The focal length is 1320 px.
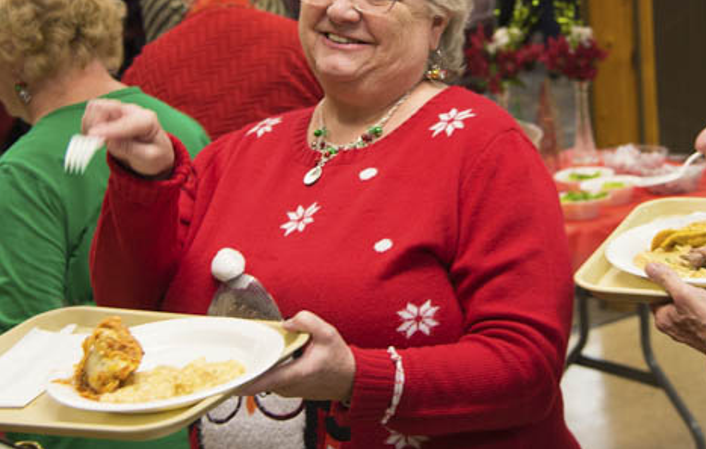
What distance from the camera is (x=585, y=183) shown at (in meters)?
3.00

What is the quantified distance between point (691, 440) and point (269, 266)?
7.63 ft

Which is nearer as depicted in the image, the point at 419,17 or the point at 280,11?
the point at 419,17

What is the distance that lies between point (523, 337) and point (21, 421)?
53cm

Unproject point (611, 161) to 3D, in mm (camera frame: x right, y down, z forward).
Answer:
(640, -156, 3241)

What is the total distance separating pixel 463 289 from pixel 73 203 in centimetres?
67

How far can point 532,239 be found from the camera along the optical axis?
150 cm

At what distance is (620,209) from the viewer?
294cm

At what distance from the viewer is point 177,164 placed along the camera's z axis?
5.38ft

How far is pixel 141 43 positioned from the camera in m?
7.27

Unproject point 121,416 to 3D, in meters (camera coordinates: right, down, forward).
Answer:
(-0.22, 0.18, 1.30)

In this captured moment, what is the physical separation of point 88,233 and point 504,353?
73 centimetres

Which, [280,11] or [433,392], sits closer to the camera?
[433,392]

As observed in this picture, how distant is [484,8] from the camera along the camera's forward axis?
916cm

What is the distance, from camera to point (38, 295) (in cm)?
187

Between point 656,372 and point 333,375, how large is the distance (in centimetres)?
242

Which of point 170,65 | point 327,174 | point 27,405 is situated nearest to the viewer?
point 27,405

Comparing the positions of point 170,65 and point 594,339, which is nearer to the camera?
point 170,65

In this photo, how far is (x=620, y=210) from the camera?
2.93 metres

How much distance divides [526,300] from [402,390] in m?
0.18

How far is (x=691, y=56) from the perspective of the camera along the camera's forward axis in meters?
4.86

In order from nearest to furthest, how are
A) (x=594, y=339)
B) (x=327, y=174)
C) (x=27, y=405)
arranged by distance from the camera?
(x=27, y=405), (x=327, y=174), (x=594, y=339)

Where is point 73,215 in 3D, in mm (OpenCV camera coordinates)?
(-397, -14, 1915)
